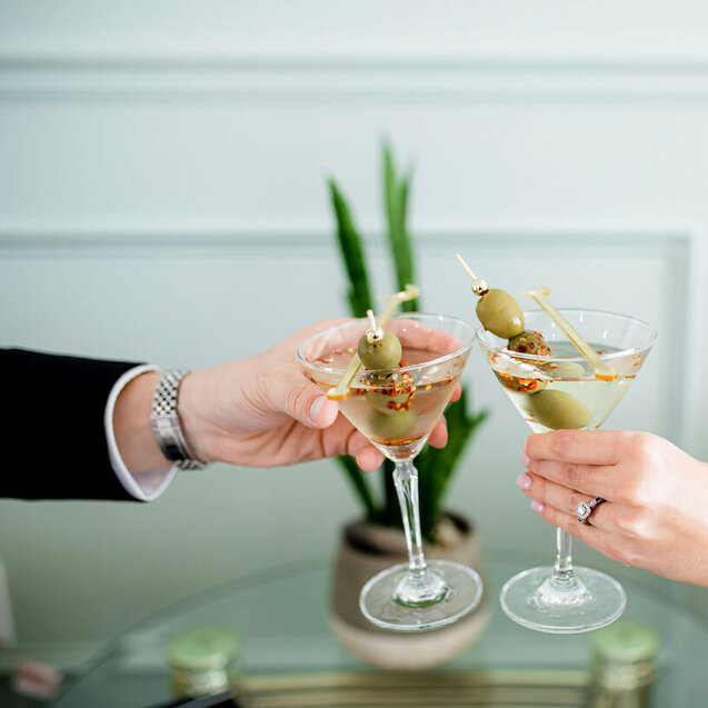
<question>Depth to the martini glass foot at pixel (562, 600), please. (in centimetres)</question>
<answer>Depth: 69.4 centimetres.</answer>
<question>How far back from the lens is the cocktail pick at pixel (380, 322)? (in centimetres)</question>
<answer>Maybe 63.8 centimetres.</answer>
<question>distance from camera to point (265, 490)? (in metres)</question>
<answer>I'd estimate 1.135 metres.</answer>
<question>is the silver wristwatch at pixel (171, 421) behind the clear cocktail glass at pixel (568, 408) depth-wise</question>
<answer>yes</answer>
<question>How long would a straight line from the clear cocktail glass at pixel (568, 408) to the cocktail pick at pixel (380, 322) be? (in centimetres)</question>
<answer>10.6 centimetres or so.</answer>
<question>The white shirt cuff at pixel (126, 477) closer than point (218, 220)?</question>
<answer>yes</answer>
